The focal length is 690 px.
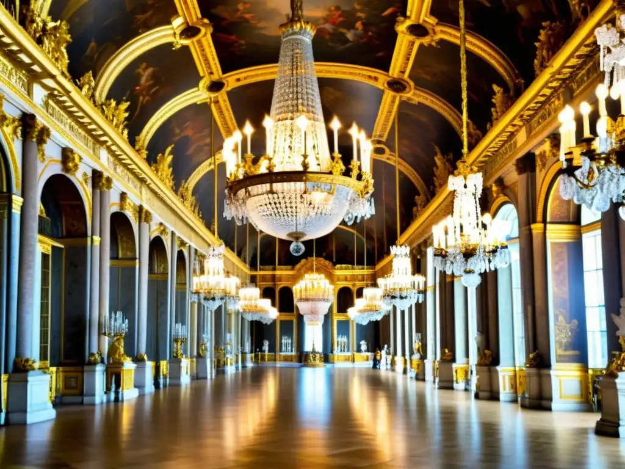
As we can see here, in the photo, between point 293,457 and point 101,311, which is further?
point 101,311

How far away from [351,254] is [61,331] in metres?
27.8

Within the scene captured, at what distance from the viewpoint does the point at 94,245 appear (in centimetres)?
1471

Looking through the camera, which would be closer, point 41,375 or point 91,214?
point 41,375

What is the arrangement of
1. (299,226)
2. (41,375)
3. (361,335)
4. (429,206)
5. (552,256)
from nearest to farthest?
(299,226) → (41,375) → (552,256) → (429,206) → (361,335)

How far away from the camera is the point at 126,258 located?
17.8 m

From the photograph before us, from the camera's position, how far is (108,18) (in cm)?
1297

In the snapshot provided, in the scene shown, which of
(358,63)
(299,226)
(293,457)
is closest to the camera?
(293,457)

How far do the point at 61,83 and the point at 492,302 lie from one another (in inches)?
422

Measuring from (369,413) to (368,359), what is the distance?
29.0 metres

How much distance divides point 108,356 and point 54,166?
184 inches

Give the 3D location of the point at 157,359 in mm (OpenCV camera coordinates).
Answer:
(-4612, 3724, 20484)

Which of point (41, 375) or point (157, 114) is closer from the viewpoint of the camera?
point (41, 375)

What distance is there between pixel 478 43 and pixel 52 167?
8.56m

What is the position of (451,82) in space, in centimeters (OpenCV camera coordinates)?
(333, -366, 1656)

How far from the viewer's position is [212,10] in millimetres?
14102

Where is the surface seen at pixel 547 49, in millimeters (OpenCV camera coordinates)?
(3999, -3146, 11758)

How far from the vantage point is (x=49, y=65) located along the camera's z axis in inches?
431

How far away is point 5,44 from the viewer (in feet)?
32.8

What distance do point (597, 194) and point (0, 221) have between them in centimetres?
868

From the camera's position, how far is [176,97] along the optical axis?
57.1 feet

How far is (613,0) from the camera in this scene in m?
8.88

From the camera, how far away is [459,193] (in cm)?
1091
